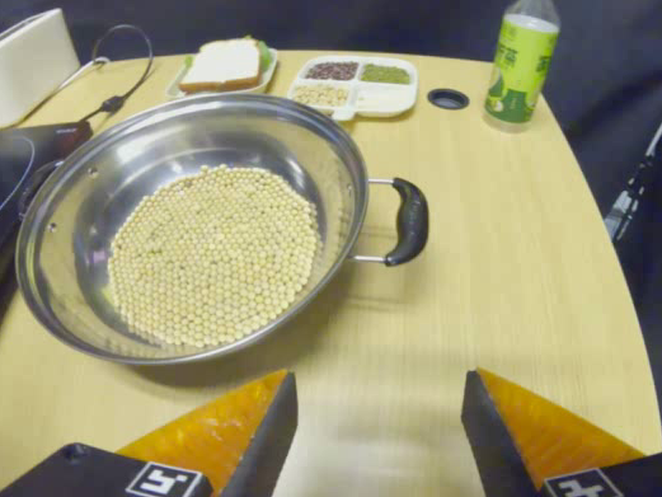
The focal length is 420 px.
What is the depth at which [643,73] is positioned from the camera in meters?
0.562

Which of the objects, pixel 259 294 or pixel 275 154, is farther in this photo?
pixel 275 154

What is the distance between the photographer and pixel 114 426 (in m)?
0.234

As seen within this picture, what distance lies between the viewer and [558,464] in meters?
0.077

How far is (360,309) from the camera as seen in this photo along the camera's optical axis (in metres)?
0.291

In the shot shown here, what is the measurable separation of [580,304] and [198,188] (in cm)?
36.0

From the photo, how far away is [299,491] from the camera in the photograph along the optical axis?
0.678 ft

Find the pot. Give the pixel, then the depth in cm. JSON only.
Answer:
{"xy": [193, 244], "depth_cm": 34.8}

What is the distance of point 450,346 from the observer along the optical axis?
265mm

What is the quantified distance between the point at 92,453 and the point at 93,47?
0.975 meters

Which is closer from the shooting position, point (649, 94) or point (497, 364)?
point (497, 364)

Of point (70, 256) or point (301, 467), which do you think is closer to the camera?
point (301, 467)

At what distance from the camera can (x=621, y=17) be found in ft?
1.619

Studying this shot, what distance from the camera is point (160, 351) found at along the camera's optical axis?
25.2 cm

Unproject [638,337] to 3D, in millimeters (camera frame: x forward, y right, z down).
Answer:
(245, 234, 84)

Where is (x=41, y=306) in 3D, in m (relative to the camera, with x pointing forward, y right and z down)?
(0.239, -0.211, 0.051)

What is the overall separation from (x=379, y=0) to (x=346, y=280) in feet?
1.990

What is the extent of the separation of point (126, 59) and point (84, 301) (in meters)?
0.665
